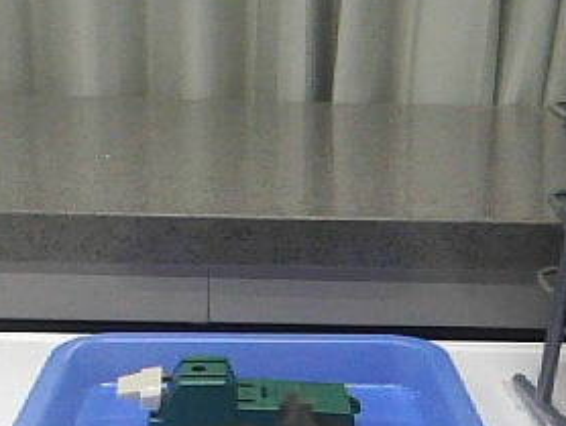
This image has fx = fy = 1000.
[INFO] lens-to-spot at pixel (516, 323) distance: 77.2 cm
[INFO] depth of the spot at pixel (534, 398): 63.0 cm
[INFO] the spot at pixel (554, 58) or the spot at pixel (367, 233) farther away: The spot at pixel (554, 58)
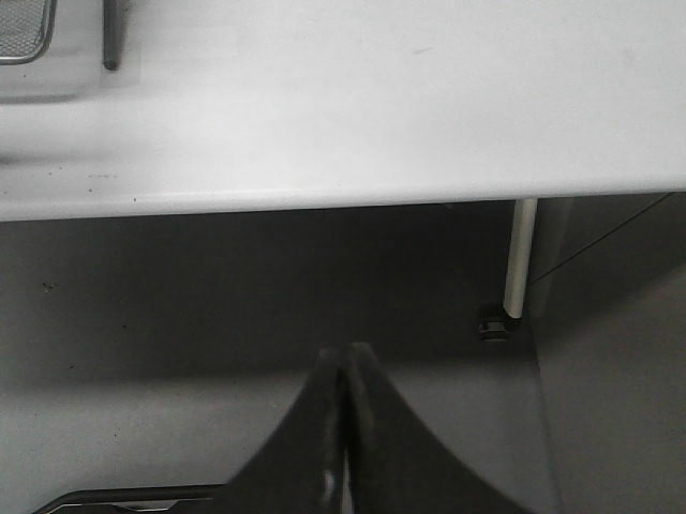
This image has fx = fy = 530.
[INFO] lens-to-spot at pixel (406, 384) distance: 106.0 cm
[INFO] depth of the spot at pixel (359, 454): 8.3 cm
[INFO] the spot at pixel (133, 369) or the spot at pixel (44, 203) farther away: The spot at pixel (133, 369)
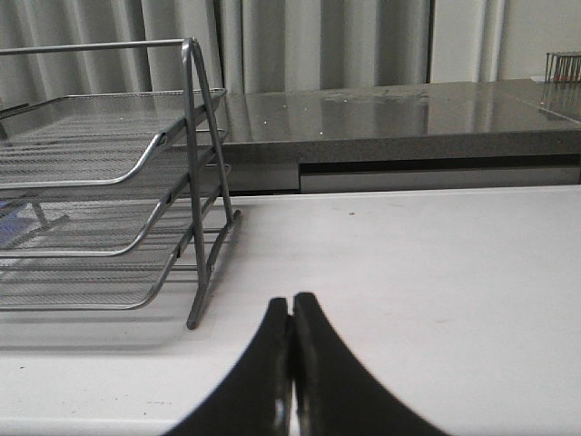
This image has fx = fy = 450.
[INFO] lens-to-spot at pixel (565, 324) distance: 41.3 cm
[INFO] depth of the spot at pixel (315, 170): 75.9 cm
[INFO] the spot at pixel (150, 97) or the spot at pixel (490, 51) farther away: The spot at pixel (490, 51)
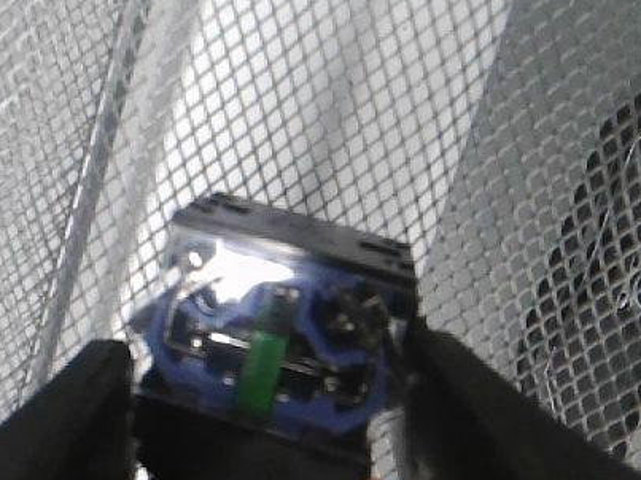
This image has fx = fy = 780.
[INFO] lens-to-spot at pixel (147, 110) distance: 23.4 cm
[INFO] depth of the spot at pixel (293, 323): 10.6 cm
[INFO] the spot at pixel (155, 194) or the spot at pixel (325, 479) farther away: The spot at pixel (155, 194)
